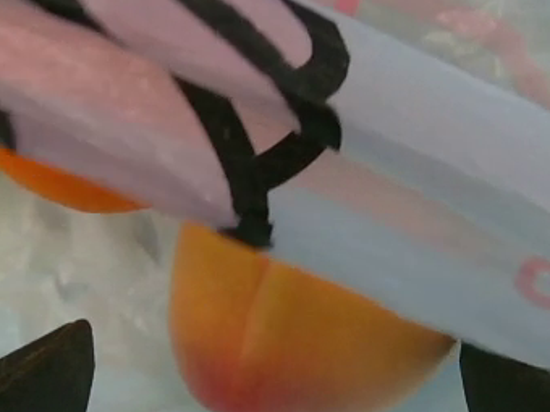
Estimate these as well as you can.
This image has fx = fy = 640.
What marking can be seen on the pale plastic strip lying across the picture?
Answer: Bold black curved lines
Can you measure the peach fruit at x=301, y=341 to the spot at x=21, y=191? A rough figure will do.
Answer: 0.12 m.
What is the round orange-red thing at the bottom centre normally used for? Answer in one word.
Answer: Eating
Which one is more distant from the lens: the spot at x=107, y=380 or the spot at x=520, y=398?
Answer: The spot at x=107, y=380.
please estimate depth for the peach fruit at x=301, y=341
A rough figure will do.
Answer: 0.12 m.
Does the spot at x=193, y=304 appear deeper in the image than the spot at x=55, y=207? Write 1 for yes and 0 for no.
Answer: 0
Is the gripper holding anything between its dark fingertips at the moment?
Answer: No, its dark fingertips are spread apart and do not appear to be gripping anything.
